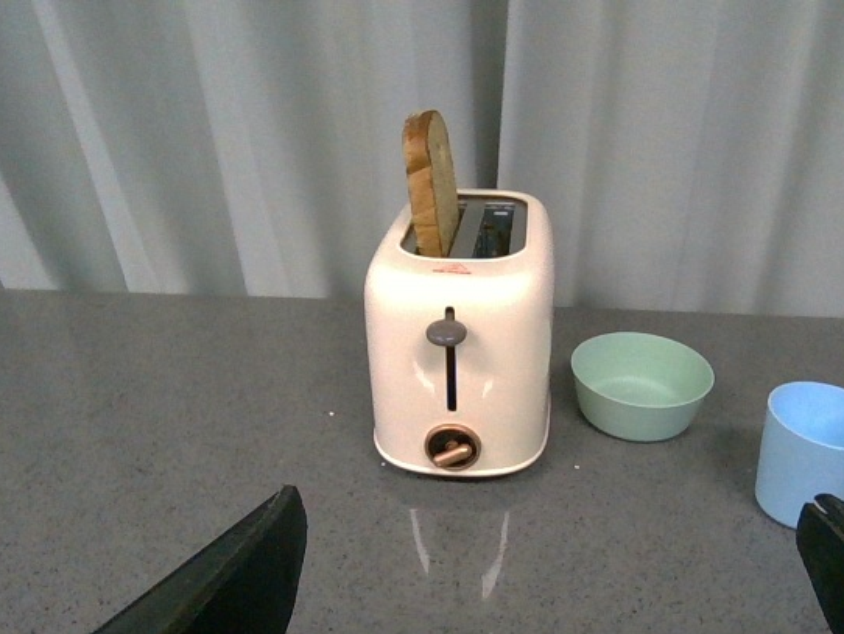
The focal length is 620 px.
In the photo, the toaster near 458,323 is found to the left of the gripper.
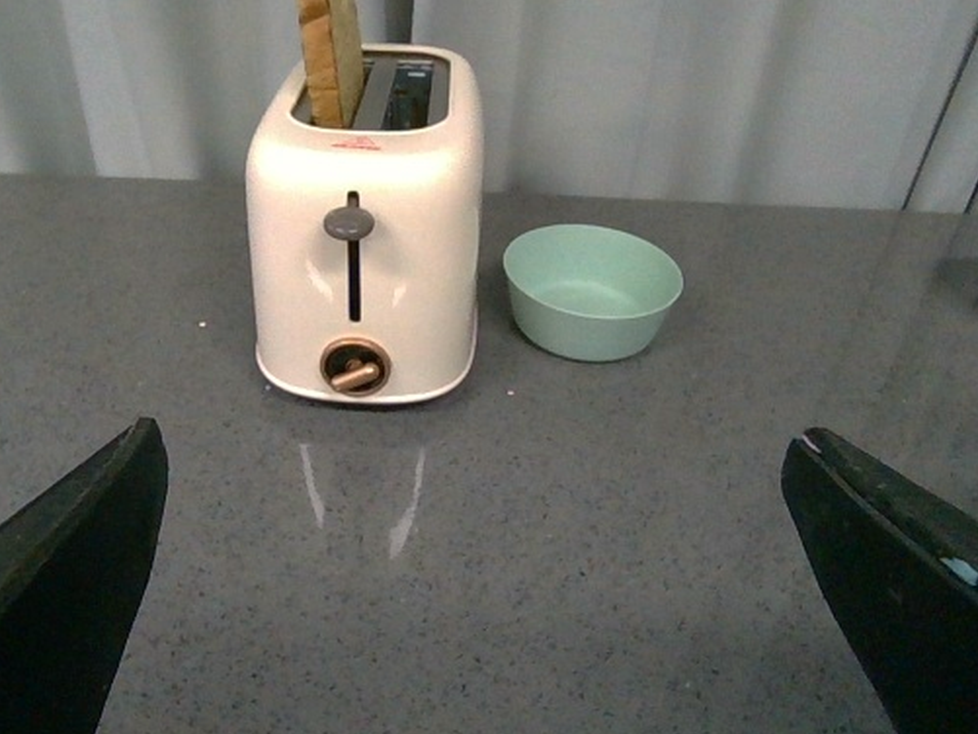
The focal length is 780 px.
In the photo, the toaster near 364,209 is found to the left of the gripper.
